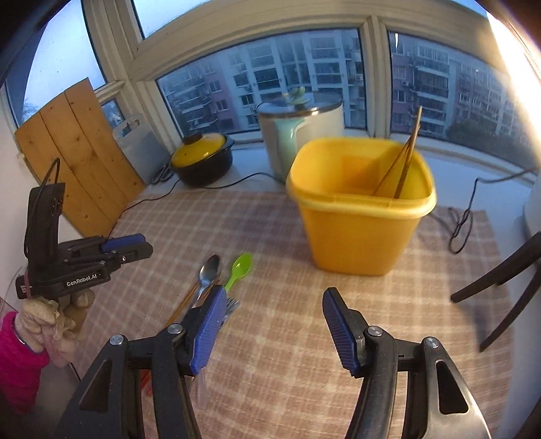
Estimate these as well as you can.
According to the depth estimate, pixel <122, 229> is 46.4 centimeters from the camera.
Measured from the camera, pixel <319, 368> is 19.4 centimeters away.
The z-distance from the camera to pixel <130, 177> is 53.0 centimeters.
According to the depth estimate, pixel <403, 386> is 15.0 centimeters from the camera.
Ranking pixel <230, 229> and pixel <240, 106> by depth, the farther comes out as pixel <240, 106>.
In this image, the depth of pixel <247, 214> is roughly 37.9 centimeters.
